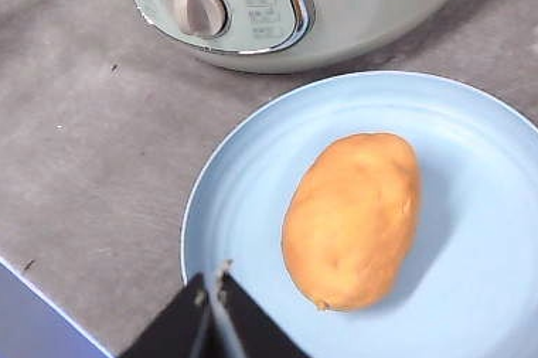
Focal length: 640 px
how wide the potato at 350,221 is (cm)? 6.0
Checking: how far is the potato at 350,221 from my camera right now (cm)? 29.4
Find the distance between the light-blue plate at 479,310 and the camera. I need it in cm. 31.0
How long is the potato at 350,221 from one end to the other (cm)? 9.1
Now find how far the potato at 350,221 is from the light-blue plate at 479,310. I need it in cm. 8.1
